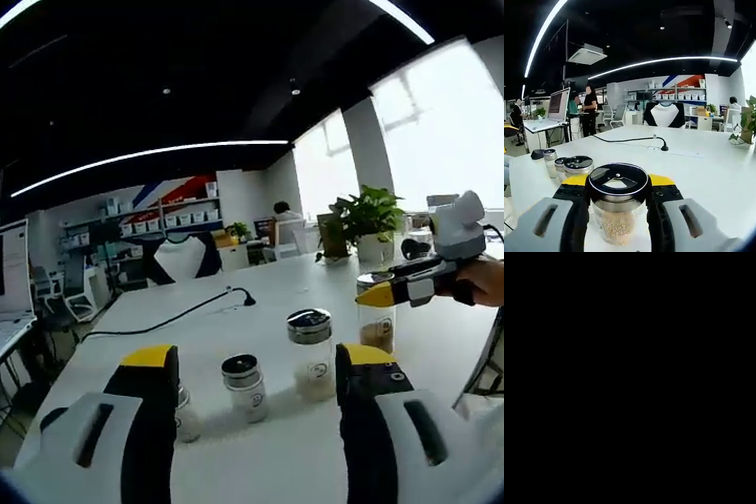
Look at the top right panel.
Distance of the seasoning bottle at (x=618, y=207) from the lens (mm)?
about 70mm
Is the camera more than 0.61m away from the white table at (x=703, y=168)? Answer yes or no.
no
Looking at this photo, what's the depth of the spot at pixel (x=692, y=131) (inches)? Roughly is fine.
about 35in
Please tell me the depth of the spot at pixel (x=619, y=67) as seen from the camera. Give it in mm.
about 3971mm
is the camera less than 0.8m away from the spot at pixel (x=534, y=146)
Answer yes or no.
no
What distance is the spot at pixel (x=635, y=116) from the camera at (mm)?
about 4010mm
